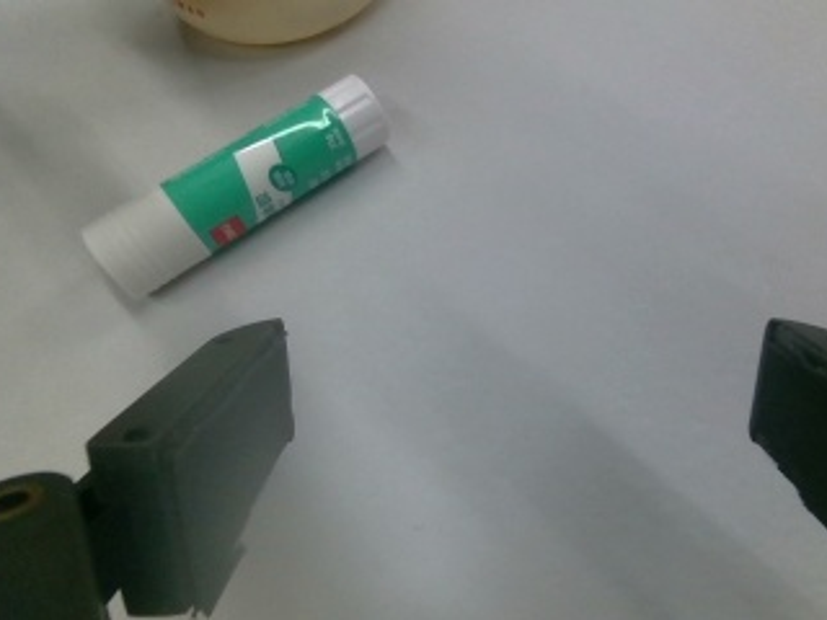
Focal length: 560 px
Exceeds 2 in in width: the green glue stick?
No
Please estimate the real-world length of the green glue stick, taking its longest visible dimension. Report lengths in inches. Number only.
3.8
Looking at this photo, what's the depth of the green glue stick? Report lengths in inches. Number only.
6.4
